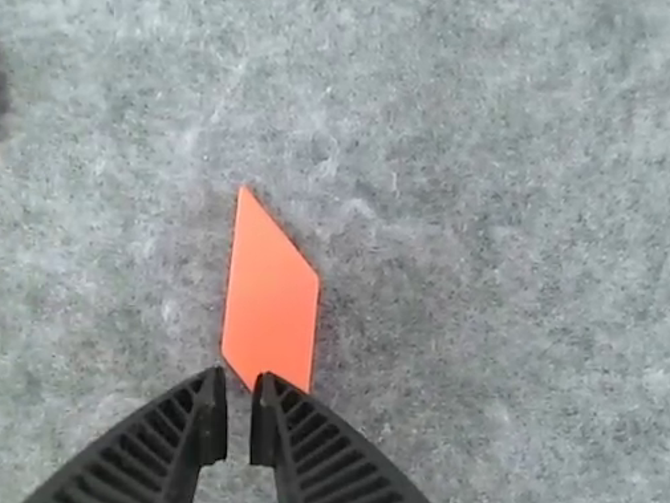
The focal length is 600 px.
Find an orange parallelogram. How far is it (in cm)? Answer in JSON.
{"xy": [273, 286], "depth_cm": 16.8}
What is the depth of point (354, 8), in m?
0.19
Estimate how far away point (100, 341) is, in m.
0.17
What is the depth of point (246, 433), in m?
0.17
